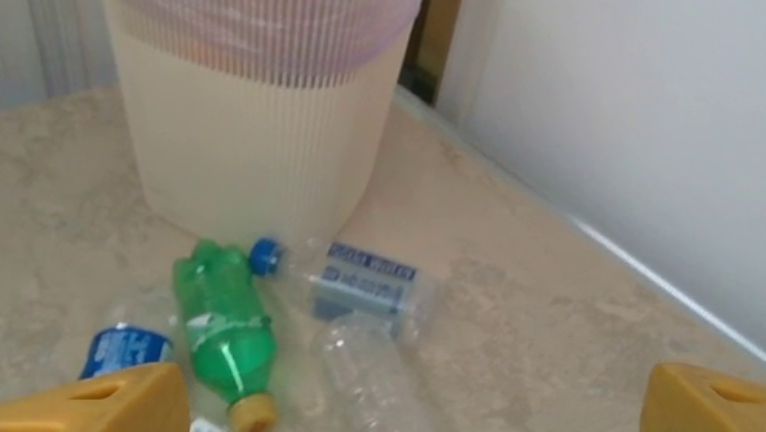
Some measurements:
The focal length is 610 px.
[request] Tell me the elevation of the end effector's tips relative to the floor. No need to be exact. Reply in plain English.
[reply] I'd estimate 14 inches.
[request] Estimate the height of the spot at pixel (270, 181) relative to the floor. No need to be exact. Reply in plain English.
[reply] Its height is 4 inches.
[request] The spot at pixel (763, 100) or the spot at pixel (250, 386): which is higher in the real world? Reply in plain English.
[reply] The spot at pixel (763, 100) is higher.
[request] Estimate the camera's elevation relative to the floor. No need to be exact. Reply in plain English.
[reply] It's 17 inches up.
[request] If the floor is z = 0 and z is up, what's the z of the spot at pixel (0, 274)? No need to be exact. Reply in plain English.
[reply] It's 0 inches up.
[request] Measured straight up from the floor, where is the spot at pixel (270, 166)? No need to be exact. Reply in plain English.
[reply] It's 5 inches up.
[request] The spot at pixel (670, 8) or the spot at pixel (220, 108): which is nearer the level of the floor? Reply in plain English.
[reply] It's the spot at pixel (220, 108).
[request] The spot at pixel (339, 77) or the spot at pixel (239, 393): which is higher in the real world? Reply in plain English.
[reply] It's the spot at pixel (339, 77).
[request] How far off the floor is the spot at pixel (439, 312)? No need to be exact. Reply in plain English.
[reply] It's 0 inches up.
